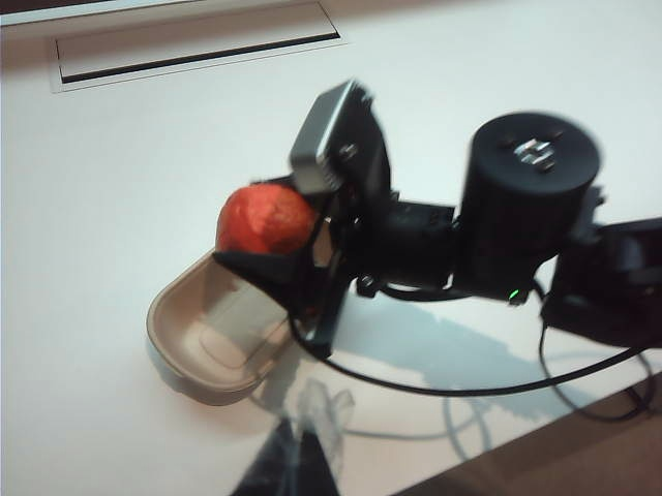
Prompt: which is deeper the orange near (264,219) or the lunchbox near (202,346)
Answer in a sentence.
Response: Between the orange near (264,219) and the lunchbox near (202,346), the one lying at greater depth is the lunchbox.

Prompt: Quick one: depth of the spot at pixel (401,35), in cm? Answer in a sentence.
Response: The spot at pixel (401,35) appears at a camera distance of 69.9cm.

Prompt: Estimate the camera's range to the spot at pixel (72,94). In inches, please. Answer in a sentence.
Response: Seen from the camera, the spot at pixel (72,94) lies at a depth of 22.8in.

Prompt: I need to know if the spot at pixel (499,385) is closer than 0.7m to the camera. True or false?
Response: true

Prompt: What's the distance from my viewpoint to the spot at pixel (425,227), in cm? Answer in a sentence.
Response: In camera coordinates, the spot at pixel (425,227) has a depth of 28.5cm.

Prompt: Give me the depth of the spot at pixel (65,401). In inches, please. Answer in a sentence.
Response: The spot at pixel (65,401) appears at a camera distance of 15.3in.

